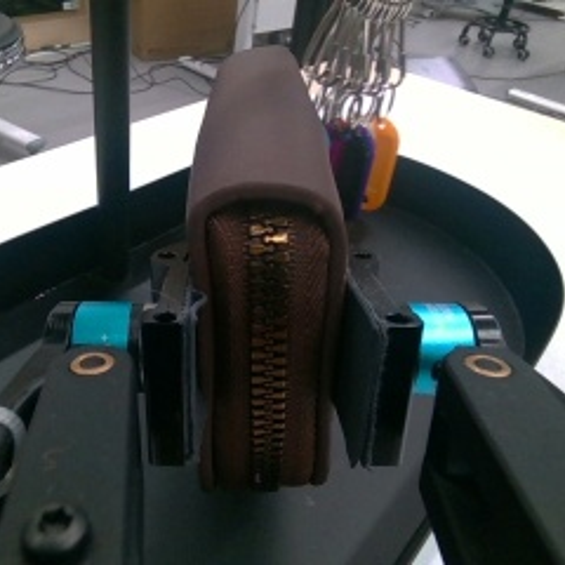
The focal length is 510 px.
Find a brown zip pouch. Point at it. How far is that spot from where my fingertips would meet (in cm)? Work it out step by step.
Where the fingertips would meet: pixel (260, 316), depth: about 11.4 cm
Brown zip pouch: pixel (262, 222), depth: about 8.4 cm
Ahead = object depth - fingertip depth = 8.4 - 11.4 = -3.0 cm
Right of the fingertips: about -0.2 cm
Down from the fingertips: about -1.7 cm
Straight-line distance = sqrt(ahead^2 + right^2 + down^2) = sqrt((-3.0)^2 + (-0.2)^2 + (-1.7)^2) = 3.5 cm
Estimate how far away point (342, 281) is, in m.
0.089
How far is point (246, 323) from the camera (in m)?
0.090
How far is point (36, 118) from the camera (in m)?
1.781
